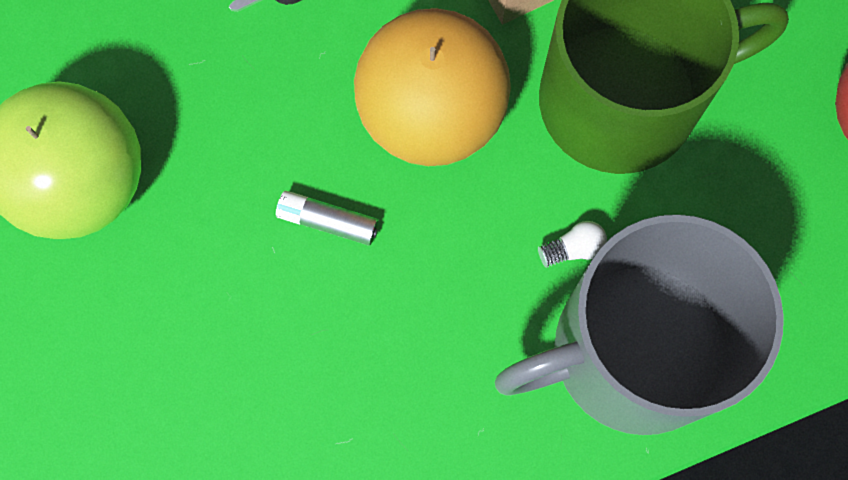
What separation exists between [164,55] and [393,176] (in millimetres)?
140

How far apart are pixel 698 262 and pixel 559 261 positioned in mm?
69

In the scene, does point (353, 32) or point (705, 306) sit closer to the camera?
point (705, 306)

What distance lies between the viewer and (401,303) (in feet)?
1.84

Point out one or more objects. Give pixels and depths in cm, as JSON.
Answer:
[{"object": "bulb", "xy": [574, 244], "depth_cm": 55.1}, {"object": "mug", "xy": [642, 74], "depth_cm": 58.7}]

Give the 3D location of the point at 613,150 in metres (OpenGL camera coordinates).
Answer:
(0.092, 0.044, -0.546)

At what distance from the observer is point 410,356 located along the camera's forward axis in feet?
1.82

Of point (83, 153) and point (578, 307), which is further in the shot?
point (83, 153)

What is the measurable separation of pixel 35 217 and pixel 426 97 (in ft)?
0.62

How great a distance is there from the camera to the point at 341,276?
0.56 meters

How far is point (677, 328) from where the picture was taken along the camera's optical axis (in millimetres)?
553

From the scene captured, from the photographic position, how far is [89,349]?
0.56 metres

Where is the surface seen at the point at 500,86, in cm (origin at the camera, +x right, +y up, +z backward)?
(3.6, 7.3, -53.2)

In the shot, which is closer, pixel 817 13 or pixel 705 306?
pixel 705 306

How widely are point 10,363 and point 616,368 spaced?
0.30 m

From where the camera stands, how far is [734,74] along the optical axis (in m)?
0.59

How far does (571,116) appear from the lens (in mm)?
537

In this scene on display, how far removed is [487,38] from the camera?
0.53 metres
